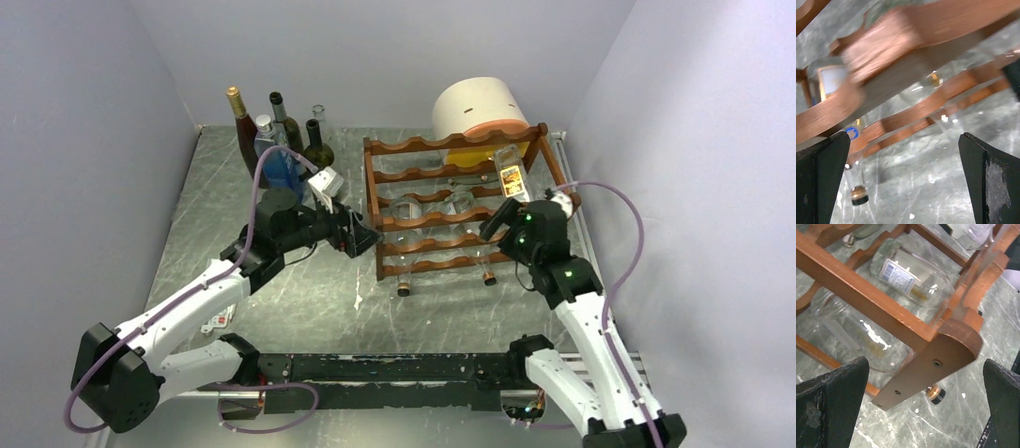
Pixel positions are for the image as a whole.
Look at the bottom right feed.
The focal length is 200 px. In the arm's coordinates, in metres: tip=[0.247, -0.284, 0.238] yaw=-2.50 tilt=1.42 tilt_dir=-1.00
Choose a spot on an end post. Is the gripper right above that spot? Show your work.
End post: pixel (937, 359)
Spot straight below the gripper: (925, 360)
Offset right in the image ≈ 0.005 m
Offset up in the image ≈ -0.001 m
Image right, in the arm's axes = (cos(yaw), sin(yaw)) = (cos(-2.50), sin(-2.50)) = (-0.801, -0.598)
Image up, in the arm's axes = (-sin(yaw), cos(yaw)) = (0.598, -0.801)
Move = offset right × image right + offset up × image up = 0.005 × (-0.801, -0.598) + (-0.001) × (0.598, -0.801) = (-0.005, -0.002) m
Target = tip + move = (0.247, -0.284) + (-0.005, -0.002) = (0.242, -0.286) m
Distance to move = √((-0.005)² + (-0.002)²) = 0.005 m
Lined up (within 0.02 m)? 0.005 < 0.02, so yes
